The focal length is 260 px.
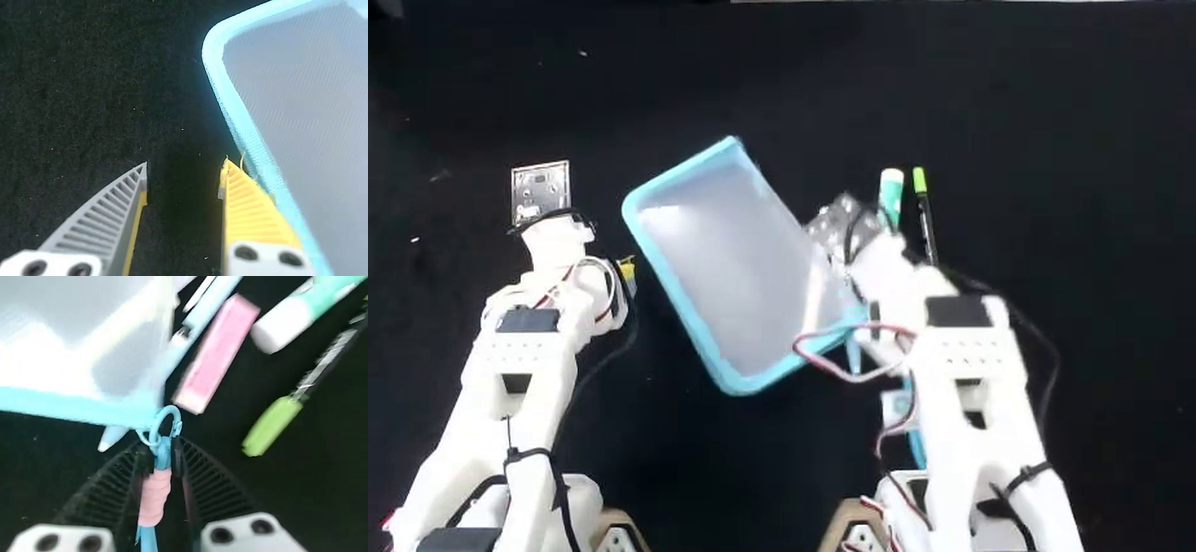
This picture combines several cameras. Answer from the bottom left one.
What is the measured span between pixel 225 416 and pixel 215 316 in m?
0.060

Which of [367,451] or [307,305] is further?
[367,451]

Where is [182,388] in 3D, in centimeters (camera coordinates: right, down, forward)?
(0.1, -1.2, 14.4)

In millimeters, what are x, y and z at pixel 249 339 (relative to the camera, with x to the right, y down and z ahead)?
(42, -44, 159)

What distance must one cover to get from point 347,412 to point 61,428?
188mm

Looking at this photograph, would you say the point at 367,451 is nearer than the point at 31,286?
No

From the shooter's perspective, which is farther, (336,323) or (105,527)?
(336,323)

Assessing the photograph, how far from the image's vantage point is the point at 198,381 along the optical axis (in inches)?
5.65

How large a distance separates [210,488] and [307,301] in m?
0.109

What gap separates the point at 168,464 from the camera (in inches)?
5.29

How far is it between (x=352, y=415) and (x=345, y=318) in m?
0.067

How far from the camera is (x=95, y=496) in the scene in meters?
0.094

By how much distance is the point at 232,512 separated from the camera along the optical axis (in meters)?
0.088

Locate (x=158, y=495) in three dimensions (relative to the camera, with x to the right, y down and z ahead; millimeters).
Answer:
(-12, 45, 138)

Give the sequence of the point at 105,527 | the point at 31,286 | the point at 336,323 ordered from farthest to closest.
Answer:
the point at 336,323
the point at 31,286
the point at 105,527

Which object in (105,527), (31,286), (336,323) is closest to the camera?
(105,527)

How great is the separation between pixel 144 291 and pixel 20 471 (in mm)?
122

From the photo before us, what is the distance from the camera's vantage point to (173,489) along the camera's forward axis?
168 mm

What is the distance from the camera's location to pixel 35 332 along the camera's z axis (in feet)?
0.445

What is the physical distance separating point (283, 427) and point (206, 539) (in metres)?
0.105

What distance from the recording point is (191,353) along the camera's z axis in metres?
0.154

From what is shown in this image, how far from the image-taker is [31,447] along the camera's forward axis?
0.482ft

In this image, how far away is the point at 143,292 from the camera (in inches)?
5.53
